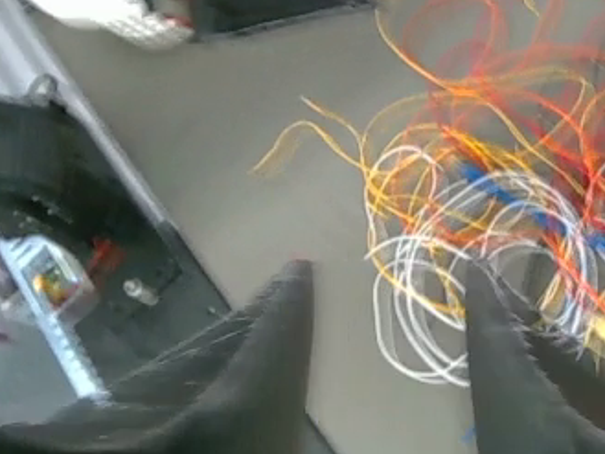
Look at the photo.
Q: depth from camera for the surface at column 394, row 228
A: about 20.3 inches
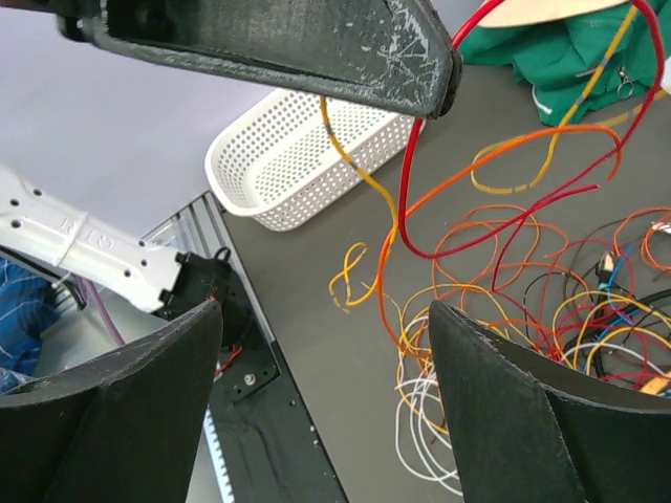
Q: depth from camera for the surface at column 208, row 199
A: about 29.8 inches
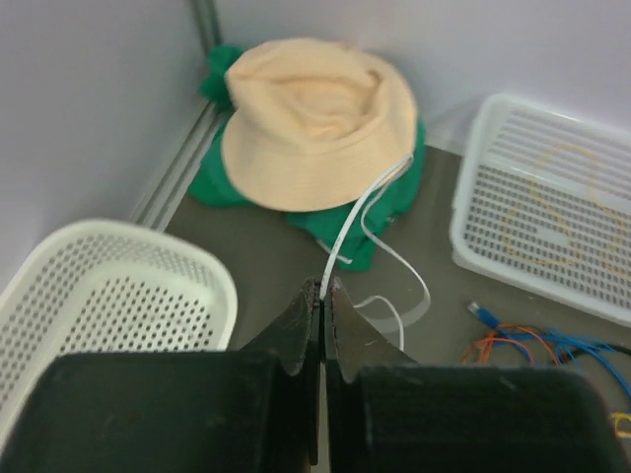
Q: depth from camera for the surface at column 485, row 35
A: about 18.5 inches
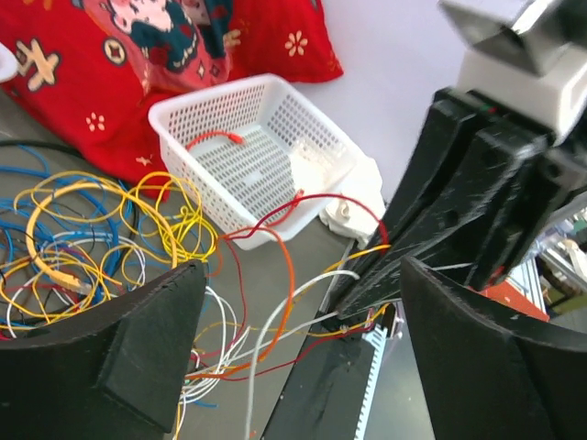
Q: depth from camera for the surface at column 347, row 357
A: about 21.1 inches
